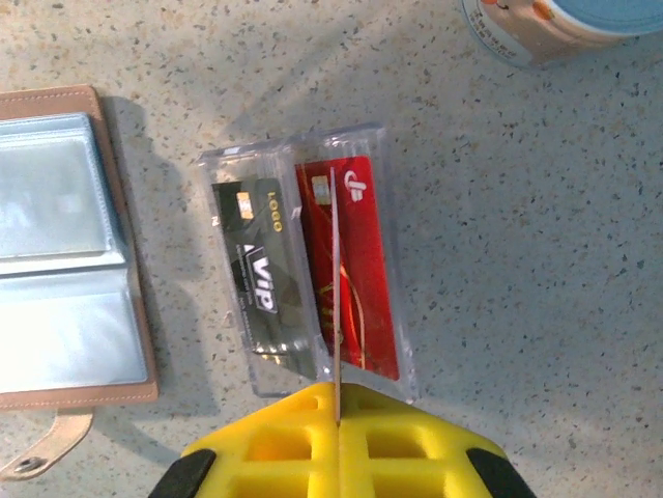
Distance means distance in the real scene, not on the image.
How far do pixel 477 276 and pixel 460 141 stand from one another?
6.7 centimetres

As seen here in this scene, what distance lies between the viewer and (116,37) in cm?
17.9

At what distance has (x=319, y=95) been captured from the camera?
0.603 ft

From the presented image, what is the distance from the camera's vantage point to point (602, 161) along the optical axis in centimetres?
18.9

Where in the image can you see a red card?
(363,269)

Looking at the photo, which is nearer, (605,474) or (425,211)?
(425,211)

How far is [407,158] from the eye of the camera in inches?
7.49

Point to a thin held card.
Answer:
(336, 280)

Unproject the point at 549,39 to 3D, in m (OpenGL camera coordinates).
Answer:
(0.075, 0.073, -0.138)

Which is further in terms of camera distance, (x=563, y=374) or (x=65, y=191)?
(x=563, y=374)

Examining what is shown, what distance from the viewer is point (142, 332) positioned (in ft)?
0.675

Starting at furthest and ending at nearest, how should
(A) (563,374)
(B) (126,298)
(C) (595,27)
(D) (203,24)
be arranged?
(A) (563,374), (B) (126,298), (D) (203,24), (C) (595,27)

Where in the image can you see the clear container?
[394, 259]

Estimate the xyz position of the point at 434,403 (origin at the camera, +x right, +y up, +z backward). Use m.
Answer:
(0.056, -0.083, -0.224)

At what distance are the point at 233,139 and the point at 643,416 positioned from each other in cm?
26.6

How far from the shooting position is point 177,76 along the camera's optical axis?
0.182m

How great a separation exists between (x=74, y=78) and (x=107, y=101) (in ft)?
0.056

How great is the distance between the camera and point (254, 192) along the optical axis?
6.33 inches

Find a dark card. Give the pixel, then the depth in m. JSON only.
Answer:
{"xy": [259, 280], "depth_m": 0.177}

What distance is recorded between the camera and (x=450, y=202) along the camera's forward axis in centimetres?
19.5

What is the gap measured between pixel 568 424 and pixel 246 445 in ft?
0.750
